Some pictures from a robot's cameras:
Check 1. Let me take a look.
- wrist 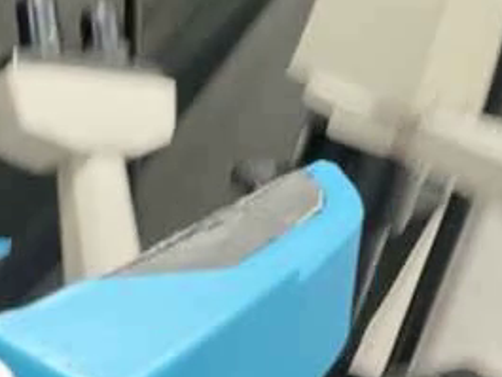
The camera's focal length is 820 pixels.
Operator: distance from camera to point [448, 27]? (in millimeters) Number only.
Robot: 363
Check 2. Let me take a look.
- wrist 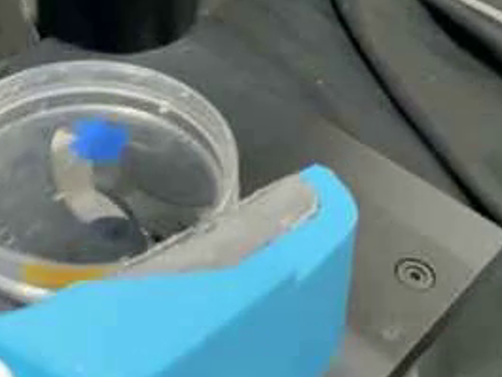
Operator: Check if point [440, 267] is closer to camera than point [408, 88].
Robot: Yes.
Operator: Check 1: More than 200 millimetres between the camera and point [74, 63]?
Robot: Yes.
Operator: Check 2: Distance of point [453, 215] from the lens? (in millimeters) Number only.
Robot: 275
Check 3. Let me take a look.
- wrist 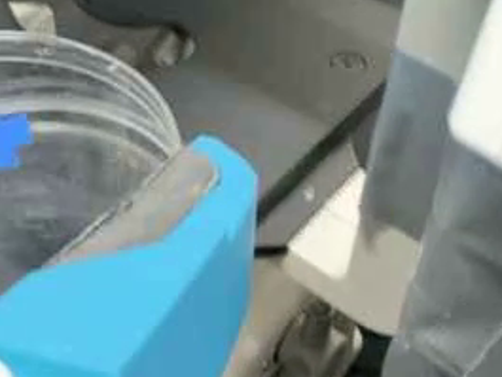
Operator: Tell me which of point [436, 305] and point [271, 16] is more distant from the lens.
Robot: point [271, 16]
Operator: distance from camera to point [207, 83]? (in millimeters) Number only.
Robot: 266
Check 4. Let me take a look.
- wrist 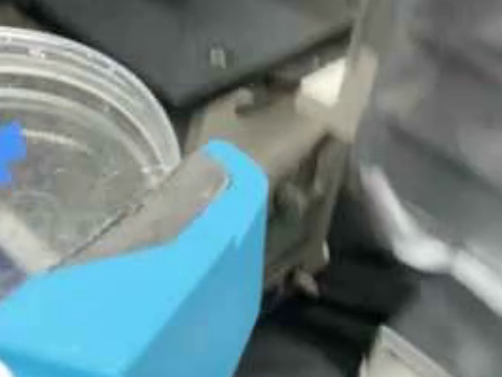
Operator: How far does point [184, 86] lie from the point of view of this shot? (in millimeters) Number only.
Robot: 333
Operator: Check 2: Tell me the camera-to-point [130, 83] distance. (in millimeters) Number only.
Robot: 295
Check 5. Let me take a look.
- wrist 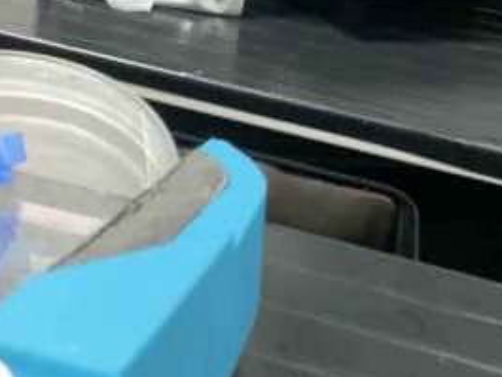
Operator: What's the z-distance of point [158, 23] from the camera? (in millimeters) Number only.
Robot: 330
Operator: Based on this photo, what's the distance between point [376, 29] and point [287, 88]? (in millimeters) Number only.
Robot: 70
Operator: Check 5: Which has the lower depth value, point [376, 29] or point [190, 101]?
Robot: point [190, 101]
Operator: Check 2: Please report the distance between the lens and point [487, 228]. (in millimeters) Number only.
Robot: 272
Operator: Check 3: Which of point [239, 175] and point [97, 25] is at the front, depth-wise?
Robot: point [239, 175]
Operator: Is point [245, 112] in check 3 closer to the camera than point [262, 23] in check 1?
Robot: Yes.
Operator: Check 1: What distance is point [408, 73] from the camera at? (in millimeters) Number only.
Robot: 368
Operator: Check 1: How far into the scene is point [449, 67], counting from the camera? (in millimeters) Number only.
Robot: 377
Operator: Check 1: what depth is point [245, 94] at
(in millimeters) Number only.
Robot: 1250
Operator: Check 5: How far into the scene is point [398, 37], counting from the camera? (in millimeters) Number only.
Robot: 352
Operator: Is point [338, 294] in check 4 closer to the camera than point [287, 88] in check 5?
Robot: No.
